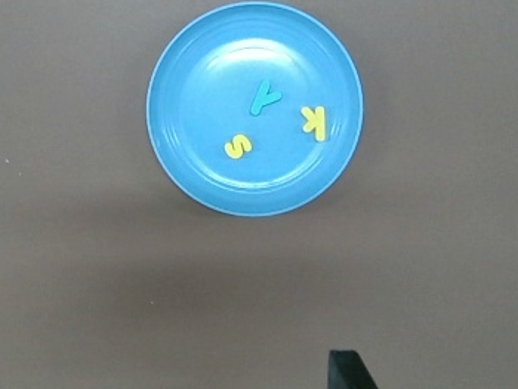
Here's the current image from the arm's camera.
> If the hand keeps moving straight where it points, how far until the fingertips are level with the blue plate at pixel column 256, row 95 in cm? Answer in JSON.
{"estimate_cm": 38.4}
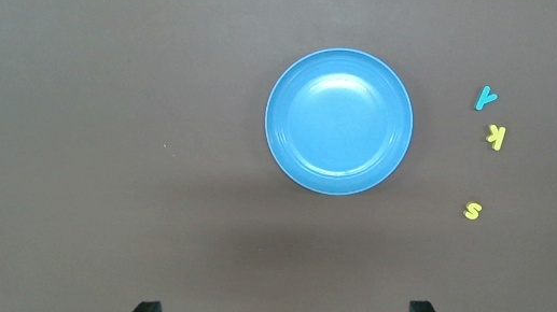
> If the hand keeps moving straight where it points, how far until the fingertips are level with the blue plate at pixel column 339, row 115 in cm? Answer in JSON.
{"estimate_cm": 41.9}
